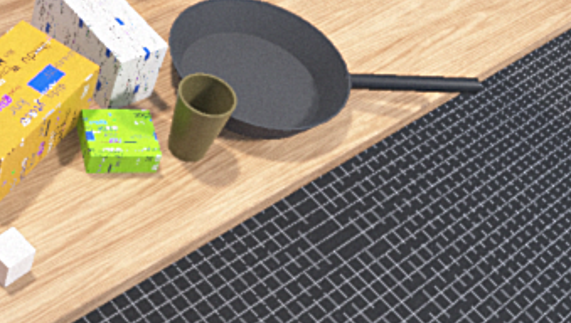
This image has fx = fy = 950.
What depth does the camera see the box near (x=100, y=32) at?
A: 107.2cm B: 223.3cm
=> A
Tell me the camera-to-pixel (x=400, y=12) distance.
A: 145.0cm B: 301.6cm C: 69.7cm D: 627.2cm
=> A
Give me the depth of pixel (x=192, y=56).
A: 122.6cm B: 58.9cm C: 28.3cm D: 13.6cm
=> A
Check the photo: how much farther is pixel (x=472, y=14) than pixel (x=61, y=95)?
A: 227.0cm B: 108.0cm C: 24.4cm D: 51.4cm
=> D
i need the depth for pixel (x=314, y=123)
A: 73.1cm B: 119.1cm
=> B
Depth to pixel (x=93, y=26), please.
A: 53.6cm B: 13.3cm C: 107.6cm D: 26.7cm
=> C
